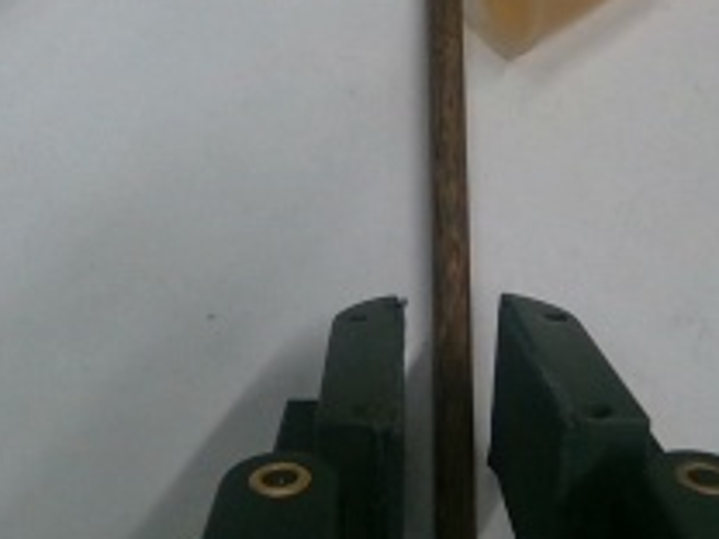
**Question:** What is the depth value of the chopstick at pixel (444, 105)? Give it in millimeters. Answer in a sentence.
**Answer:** The estimated depth of the chopstick at pixel (444, 105) from the camera is 138 mm.

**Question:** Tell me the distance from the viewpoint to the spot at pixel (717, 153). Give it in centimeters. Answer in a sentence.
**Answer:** The depth of the spot at pixel (717, 153) is 14.1 cm.

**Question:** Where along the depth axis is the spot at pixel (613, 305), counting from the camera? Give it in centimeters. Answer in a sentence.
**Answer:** From the viewpoint of this photo, the spot at pixel (613, 305) is 12.4 cm away.

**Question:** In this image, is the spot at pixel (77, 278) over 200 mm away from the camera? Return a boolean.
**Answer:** false

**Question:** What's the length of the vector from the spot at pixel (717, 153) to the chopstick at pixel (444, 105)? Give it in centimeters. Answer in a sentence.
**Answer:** The 3D distance between the spot at pixel (717, 153) and the chopstick at pixel (444, 105) comes to 5.3 cm.

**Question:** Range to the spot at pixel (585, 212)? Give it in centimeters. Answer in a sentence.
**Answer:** The depth of the spot at pixel (585, 212) is 13.2 cm.

